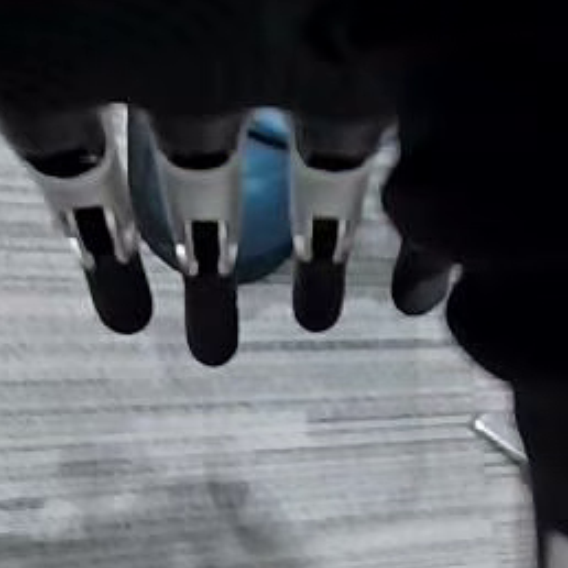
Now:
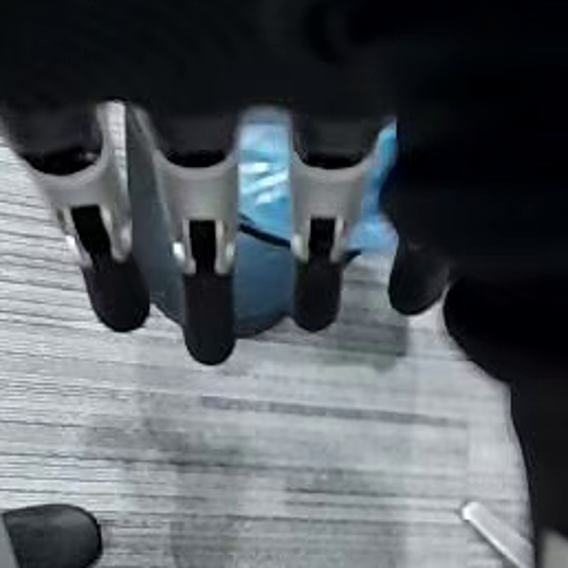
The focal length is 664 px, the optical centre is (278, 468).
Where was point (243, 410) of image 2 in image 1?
[257, 351]
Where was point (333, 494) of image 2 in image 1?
[352, 421]
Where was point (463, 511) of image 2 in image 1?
[475, 424]
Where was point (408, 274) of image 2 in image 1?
on the gripper
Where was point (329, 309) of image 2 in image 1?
on the gripper
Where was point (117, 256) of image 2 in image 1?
on the gripper
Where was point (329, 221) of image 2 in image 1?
on the gripper
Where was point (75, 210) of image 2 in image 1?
on the gripper
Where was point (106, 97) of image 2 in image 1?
on the gripper
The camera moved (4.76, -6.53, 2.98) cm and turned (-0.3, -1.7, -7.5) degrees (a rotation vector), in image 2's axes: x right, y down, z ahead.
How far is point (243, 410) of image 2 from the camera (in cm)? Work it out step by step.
Same point in image 1: (257, 351)
Lens distortion: small
With the camera's turn undone = (257, 351) rotated by (0.3, 1.7, 7.5) degrees = (292, 347)
Parallax in y = 347 - 410 = -63 px
Pixels from centre = 347 - 468 = -121 px
Depth = (focal length * move down - pixels from centre * move ahead) / parallax = (664 * (-6.53) - (-121) * 2.98) / (-63) = (-4335.92 - (-360.58)) / (-63) = -3975.34 / (-63) = 63.1 cm
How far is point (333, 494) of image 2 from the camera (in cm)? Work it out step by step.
Same point in image 1: (352, 421)
Lens distortion: small
With the camera's turn undone = (352, 421) rotated by (0.3, 1.7, 7.5) degrees = (378, 429)
Parallax in y = 429 - 494 = -65 px
Pixels from centre = 429 - 468 = -39 px
Depth = (focal length * move down - pixels from centre * move ahead) / parallax = (664 * (-6.53) - (-39) * 2.98) / (-65) = (-4335.92 - (-116.22)) / (-65) = -4219.7 / (-65) = 64.9 cm
